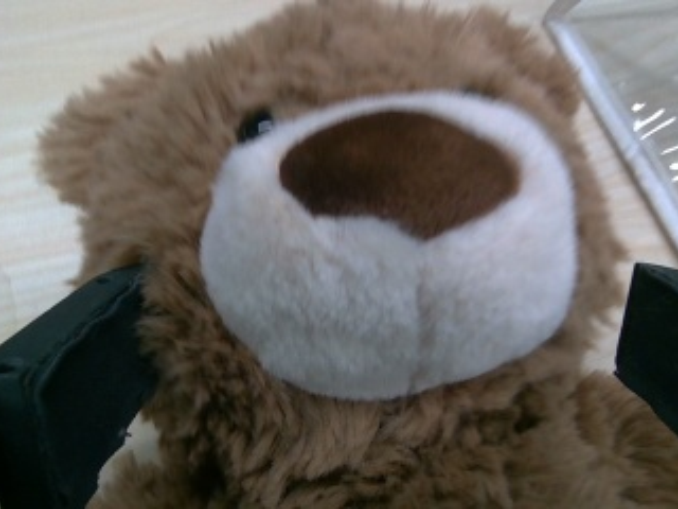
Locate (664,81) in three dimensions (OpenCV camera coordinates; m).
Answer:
(0.166, -0.088, 0.228)

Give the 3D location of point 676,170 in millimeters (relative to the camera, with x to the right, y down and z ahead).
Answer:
(158, -39, 209)

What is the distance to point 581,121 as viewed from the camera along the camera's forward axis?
21.7 cm

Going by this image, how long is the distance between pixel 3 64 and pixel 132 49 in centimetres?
5.8

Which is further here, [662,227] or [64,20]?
[64,20]

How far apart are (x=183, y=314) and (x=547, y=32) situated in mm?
244

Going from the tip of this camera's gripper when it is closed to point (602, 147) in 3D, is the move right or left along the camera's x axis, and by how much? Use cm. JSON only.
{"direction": "right", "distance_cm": 11.1}

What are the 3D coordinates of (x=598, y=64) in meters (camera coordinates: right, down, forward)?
(0.133, -0.097, 0.230)

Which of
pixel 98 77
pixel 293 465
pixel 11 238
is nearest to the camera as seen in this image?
pixel 293 465

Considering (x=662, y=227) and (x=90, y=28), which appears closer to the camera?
(x=662, y=227)

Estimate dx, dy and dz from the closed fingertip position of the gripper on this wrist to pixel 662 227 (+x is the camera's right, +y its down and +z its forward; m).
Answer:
(0.131, -0.019, 0.085)

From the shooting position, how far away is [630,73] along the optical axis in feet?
0.751

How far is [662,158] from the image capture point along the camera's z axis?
21.1 centimetres

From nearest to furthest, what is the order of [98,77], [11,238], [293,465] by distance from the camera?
[293,465] → [11,238] → [98,77]

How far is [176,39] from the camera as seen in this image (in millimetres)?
227

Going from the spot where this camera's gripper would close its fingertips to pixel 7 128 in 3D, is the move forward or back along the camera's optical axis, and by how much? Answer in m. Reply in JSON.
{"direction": "forward", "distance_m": 0.092}

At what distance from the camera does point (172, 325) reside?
0.077 m

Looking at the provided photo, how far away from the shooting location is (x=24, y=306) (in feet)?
0.584

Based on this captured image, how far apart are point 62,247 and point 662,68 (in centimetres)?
29.6

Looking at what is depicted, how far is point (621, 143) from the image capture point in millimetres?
214

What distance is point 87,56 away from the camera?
221mm

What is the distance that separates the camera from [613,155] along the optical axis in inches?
8.29

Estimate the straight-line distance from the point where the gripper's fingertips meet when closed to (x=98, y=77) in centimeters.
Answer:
18.6

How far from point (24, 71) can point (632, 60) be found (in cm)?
29.9

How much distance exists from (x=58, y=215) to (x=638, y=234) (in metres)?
0.247
